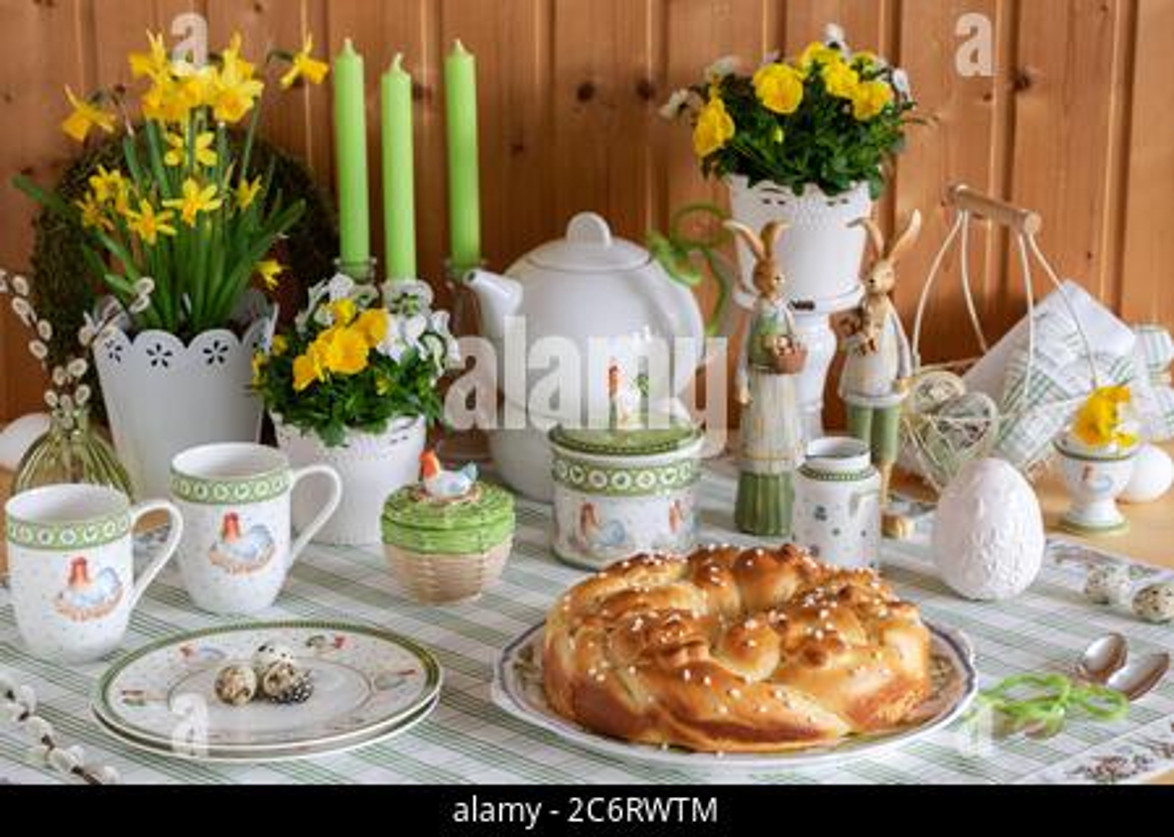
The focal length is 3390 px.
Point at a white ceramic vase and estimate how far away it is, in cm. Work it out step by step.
Location: (809, 268)
Edges: (790, 189), (822, 435)
Size in pixels = sqrt((822 - 790)^2 + (435 - 189)^2) = 248 px
Physical size: about 18.4 cm
Depth = focal length * physical size / size in pixels = 3390 * 18.4 / 248 = 251.5 cm
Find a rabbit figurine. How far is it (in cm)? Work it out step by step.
Location: (879, 359)
Edges: (879, 228), (885, 529)
Size in pixels = sqrt((885 - 879)^2 + (529 - 228)^2) = 301 px
Physical size: about 21.5 cm
Depth = focal length * physical size / size in pixels = 3390 * 21.5 / 301 = 242.1 cm
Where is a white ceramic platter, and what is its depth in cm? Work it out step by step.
Location: (864, 746)
Edges: (498, 704), (968, 704)
Size in pixels = 968 - 498 = 470 px
Physical size: about 29.6 cm
Depth = focal length * physical size / size in pixels = 3390 * 29.6 / 470 = 213.5 cm
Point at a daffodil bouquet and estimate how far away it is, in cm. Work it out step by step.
Location: (184, 187)
Edges: (160, 328), (236, 35)
Size in pixels = sqrt((236 - 160)^2 + (328 - 35)^2) = 303 px
Physical size: about 22.1 cm
Depth = focal length * physical size / size in pixels = 3390 * 22.1 / 303 = 247.3 cm
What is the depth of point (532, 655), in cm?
217.8
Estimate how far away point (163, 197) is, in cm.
246.8
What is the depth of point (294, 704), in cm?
213.0
